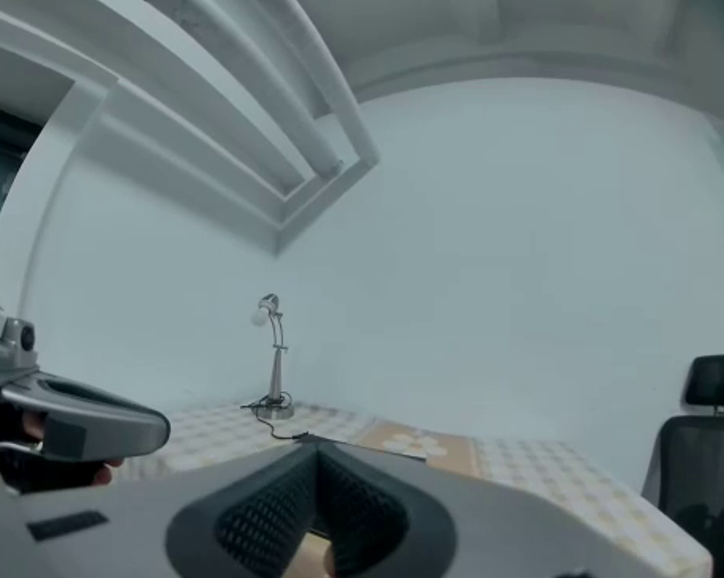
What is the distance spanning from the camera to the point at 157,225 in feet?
2.00

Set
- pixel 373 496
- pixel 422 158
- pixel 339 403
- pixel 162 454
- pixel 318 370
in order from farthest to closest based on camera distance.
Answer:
pixel 422 158
pixel 318 370
pixel 339 403
pixel 162 454
pixel 373 496

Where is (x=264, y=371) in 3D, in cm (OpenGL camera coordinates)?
(-44.7, -38.3, -99.2)

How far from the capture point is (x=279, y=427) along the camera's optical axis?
23.71 inches

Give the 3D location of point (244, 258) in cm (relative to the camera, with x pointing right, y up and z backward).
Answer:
(-51.1, 14.9, -96.8)

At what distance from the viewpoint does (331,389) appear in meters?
0.87

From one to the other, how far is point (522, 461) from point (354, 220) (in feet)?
3.38

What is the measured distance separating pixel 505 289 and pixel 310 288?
75.6 cm

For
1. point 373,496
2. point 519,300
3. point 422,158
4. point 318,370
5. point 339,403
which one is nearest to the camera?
point 373,496

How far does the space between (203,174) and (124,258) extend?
0.48m

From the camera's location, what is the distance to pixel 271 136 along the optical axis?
3.384 feet

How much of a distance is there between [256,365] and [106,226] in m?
0.79

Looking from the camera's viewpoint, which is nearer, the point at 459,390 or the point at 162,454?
the point at 162,454

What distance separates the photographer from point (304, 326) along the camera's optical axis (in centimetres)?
99.4

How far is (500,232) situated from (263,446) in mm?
1004

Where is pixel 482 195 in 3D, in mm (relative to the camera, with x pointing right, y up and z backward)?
(471, 368, -892)

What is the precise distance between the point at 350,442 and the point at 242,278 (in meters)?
0.78

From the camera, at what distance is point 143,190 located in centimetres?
56.2

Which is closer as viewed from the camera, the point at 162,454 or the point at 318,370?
the point at 162,454

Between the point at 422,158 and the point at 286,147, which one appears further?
the point at 286,147

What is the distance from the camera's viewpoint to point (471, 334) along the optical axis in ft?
2.54

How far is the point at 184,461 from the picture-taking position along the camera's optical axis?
0.972 ft

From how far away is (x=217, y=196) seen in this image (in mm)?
857
